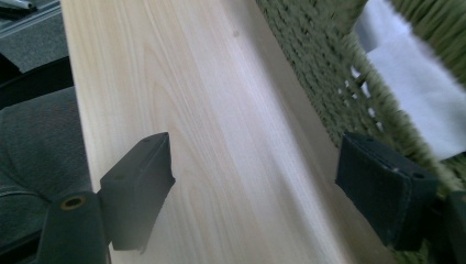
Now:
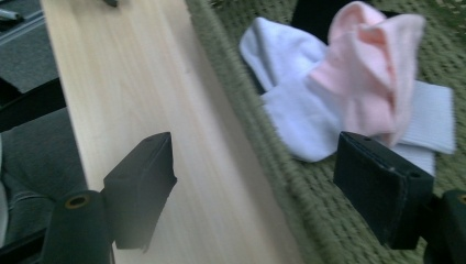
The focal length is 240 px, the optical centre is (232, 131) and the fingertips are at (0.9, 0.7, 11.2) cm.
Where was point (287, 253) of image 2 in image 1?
out of view
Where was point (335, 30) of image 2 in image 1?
out of view
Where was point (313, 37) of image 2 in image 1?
out of view
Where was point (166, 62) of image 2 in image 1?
[207, 22]
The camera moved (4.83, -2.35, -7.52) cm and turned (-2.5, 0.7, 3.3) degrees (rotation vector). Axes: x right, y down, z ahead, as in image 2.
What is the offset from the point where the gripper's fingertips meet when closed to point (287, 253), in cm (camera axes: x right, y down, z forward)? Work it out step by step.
Same point in image 1: out of view, so can't triangulate
Estimated depth ≈ 22.1 cm
Right of the camera = (x − centre x) × depth ÷ focal length = (287 − 232) × 22.1 ÷ 240 = 5.1 cm
Down from the camera = (y − centre y) × depth ÷ focal length = (253 − 131) × 22.1 ÷ 240 = 11.2 cm
From the fingertips = (right, down, depth) − fingertips = (5.1, 11.2, 22.1) − (0.9, 0.7, 11.2) = (4.2, 10.5, 10.9) cm
Between the fingers? no
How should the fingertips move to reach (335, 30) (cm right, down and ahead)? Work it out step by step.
Same point in image 1: out of view, so can't triangulate
Estimated depth ≈ 20.9 cm
Right of the camera ≈ 9.1 cm
Down from the camera ≈ -8.9 cm
From the fingertips = (right, down, depth) − fingertips = (9.1, -8.9, 20.9) − (0.9, 0.7, 11.2) = (8.2, -9.6, 9.7) cm
Between the fingers? no
